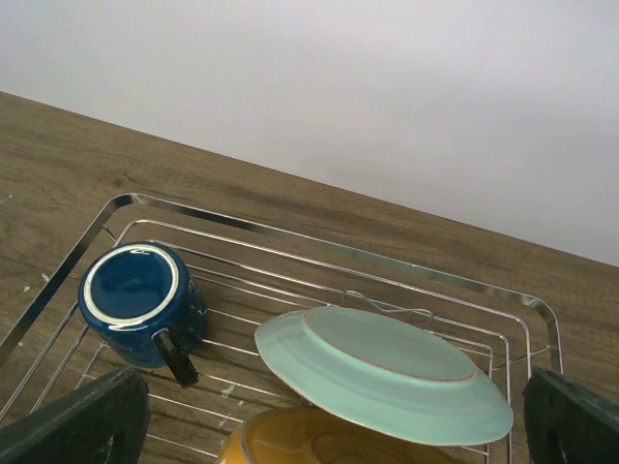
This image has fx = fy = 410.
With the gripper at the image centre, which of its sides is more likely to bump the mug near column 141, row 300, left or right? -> Left
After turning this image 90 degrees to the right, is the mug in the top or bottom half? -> Top
